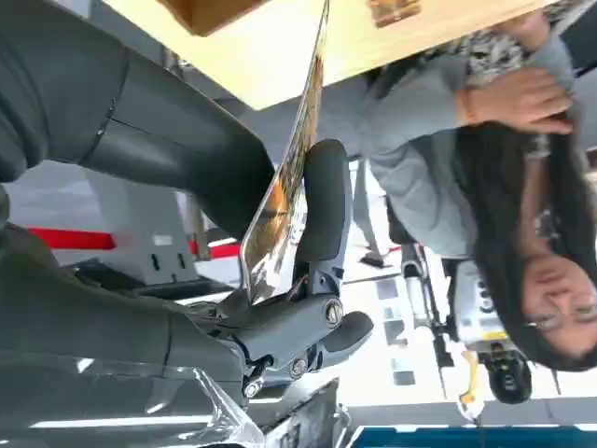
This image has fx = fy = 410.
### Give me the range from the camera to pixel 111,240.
around 1.097 metres

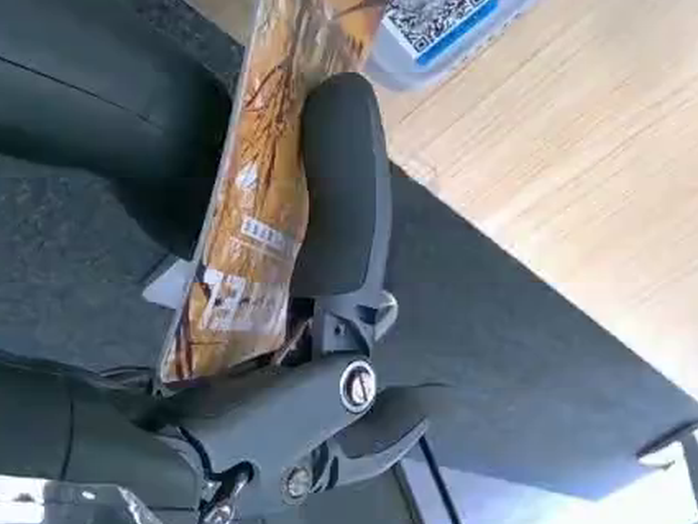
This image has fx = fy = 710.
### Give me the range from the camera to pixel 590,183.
around 0.279 metres

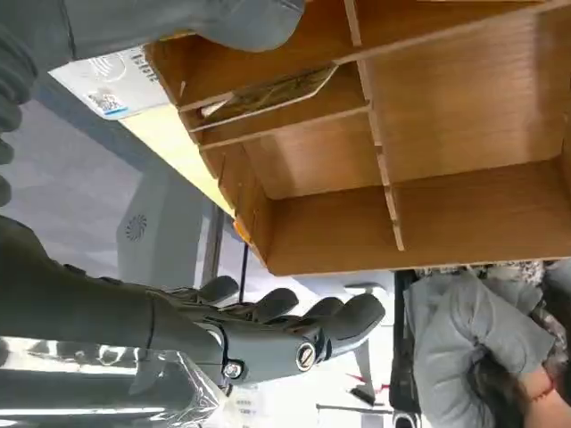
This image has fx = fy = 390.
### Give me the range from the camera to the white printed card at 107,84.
around 0.261 metres

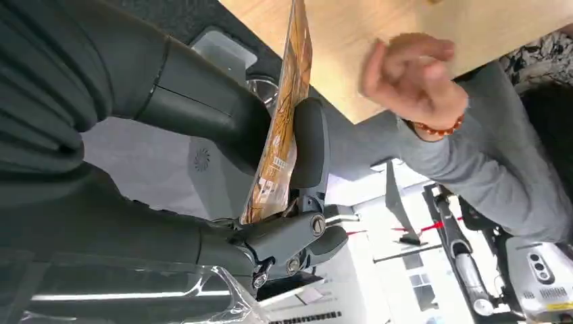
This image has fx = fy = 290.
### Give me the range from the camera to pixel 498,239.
around 1.476 metres

